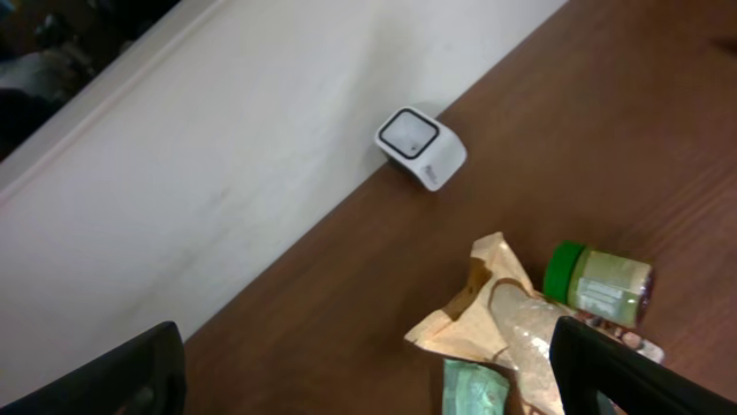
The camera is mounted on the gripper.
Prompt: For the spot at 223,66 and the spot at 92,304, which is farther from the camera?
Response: spot at 92,304

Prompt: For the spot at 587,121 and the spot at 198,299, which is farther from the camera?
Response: spot at 198,299

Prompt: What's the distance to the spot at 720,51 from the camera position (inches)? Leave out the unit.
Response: 19.4

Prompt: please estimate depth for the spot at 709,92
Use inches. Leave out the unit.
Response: 18.4

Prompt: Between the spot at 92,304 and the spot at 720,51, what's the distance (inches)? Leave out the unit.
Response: 38.8

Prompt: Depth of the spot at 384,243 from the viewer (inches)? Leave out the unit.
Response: 23.5

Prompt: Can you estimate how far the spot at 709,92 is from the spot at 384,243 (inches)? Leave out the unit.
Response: 18.6

